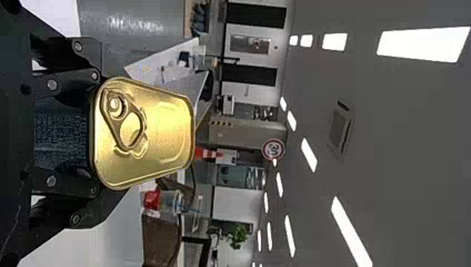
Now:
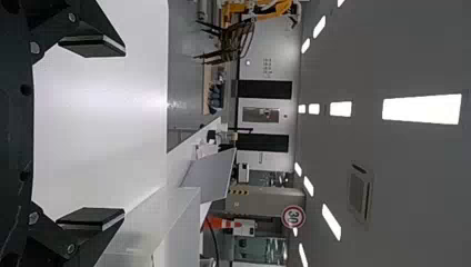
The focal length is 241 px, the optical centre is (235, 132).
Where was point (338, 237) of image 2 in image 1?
[313, 169]
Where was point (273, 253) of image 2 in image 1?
[253, 179]
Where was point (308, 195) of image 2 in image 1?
[290, 129]
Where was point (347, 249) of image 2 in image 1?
[320, 179]
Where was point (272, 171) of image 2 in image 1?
[258, 105]
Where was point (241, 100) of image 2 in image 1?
[230, 27]
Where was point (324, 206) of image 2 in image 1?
[304, 140]
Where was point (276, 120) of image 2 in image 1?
[265, 52]
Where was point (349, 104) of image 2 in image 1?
[344, 36]
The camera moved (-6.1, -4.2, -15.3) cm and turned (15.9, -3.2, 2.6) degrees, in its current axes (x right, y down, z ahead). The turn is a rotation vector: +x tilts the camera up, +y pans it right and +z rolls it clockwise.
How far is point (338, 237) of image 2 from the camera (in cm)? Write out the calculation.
Same point in image 1: (313, 169)
Lens distortion: small
Corrected for the turn = (313, 169) rotated by (-15.9, 3.2, -2.6) degrees = (339, 240)
Parallax in y = 240 − 237 = 3 px, too small to triangulate
Depth by eye ≈ 481.0 cm
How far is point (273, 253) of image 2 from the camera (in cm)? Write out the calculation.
Same point in image 1: (253, 179)
Lens distortion: small
Corrected for the turn = (253, 179) rotated by (-15.9, 3.2, -2.6) degrees = (273, 254)
Parallax in y = 254 − 253 = 1 px, too small to triangulate
Depth by eye ≈ 1017.9 cm
